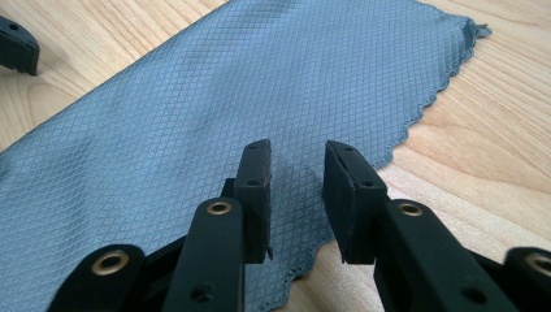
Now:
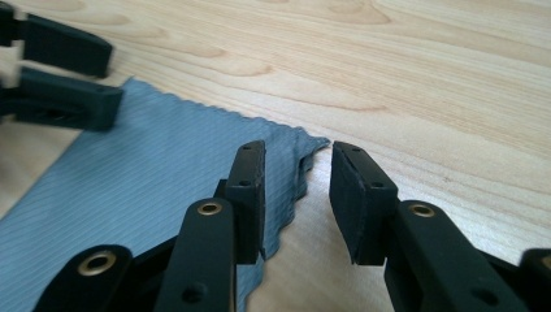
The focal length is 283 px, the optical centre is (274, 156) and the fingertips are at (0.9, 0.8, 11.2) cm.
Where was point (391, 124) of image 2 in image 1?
[542, 36]
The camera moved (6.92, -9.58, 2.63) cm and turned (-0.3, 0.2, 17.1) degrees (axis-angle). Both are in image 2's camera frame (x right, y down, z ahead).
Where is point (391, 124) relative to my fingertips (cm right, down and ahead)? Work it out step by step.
Same point in image 1: (542, 36)
Lens distortion: small
With the camera's turn undone = (542, 36) rotated by (0.3, -0.2, -17.1) degrees = (494, -39)
Parallax in y = -39 - 124 = -163 px
Pixels from centre = -39 - 156 = -195 px
Depth = (focal length * move down - pixels from centre * move ahead) / parallax = (283 * (-9.58) - (-195) * 2.63) / (-163) = (-2711.14 - (-512.85)) / (-163) = -2198.29 / (-163) = 13.5 cm
Right of the camera = (x - centre x) * depth / focal length = (391 - 274) * 13.5 / 283 = 5.6 cm
Down from the camera = (y - centre y) * depth / focal length = (124 - 156) * 13.5 / 283 = -1.5 cm
Offset = (right, down, depth) - fingertips = (5.6, -1.5, 13.5) - (0.9, 0.8, 11.2) = (4.7, -2.3, 2.3) cm
If I closed now, would that point be between the fingertips? no
